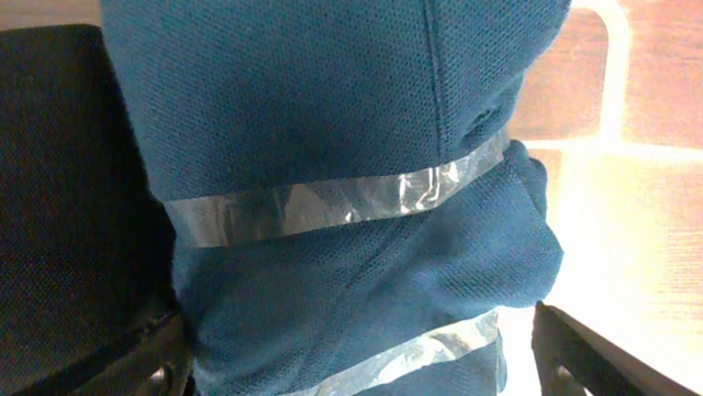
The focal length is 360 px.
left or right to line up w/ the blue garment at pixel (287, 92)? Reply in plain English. In the photo, the blue garment at pixel (287, 92) is found to the left of the gripper.
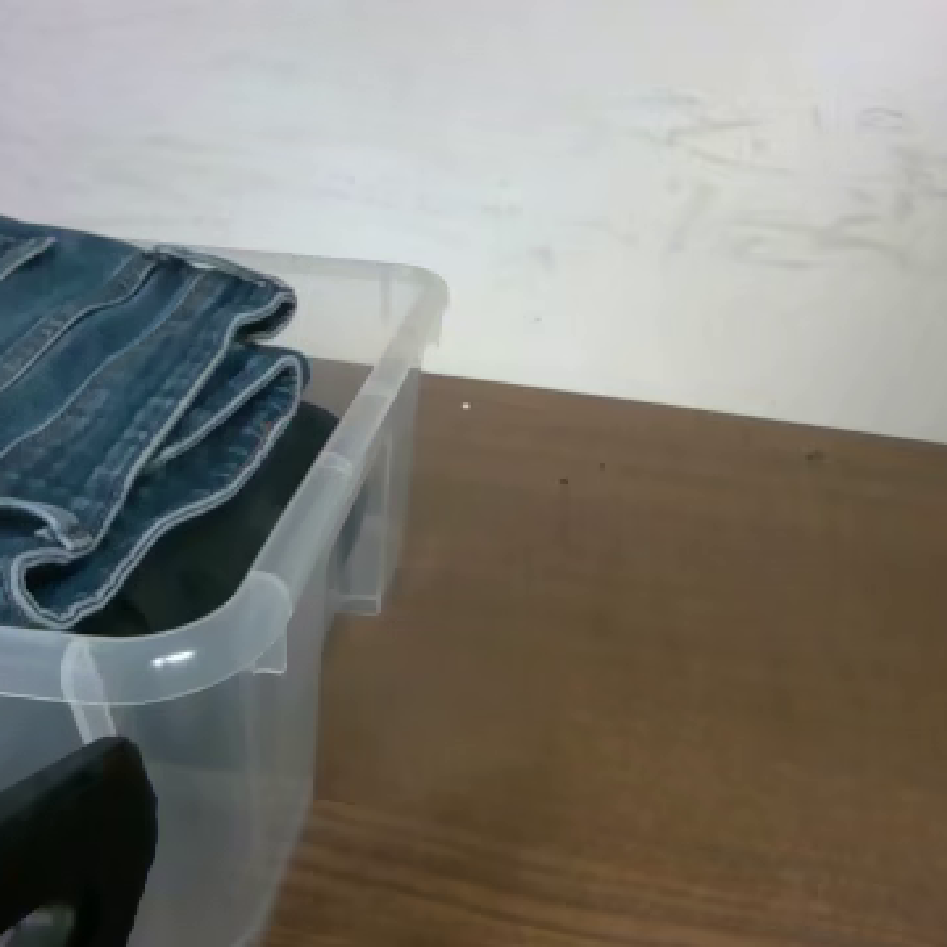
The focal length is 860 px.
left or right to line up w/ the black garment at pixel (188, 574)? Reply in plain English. In the photo, the black garment at pixel (188, 574) is found to the left of the gripper.
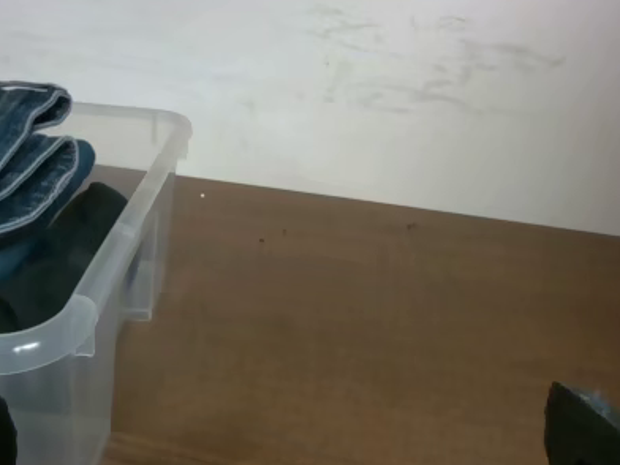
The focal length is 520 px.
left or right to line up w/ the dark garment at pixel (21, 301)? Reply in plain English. In the photo, the dark garment at pixel (21, 301) is found to the left of the gripper.
